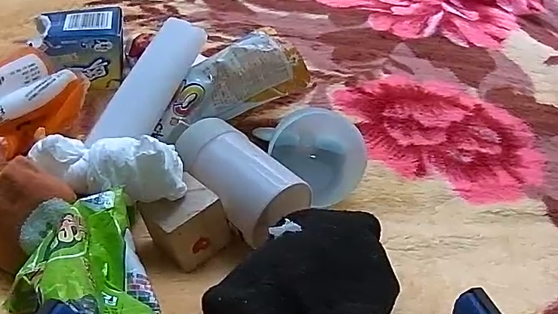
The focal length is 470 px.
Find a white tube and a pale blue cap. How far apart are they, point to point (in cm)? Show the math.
White tube: pixel (152, 87), depth ≈ 29.0 cm
Pale blue cap: pixel (320, 151), depth ≈ 28.7 cm
Difference across the image ≈ 11.5 cm
Depth difference = 29.0 - 28.7 = 0.3 cm
Total distance = √(difference across the image² + depth difference²) = √(11.5² + 0.3²) = 11.5 cm
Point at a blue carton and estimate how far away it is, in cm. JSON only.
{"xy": [84, 45], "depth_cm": 32.8}
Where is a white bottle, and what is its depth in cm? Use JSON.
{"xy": [242, 173], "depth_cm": 25.0}
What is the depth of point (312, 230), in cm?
20.7
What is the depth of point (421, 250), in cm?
27.2
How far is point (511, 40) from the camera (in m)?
0.543
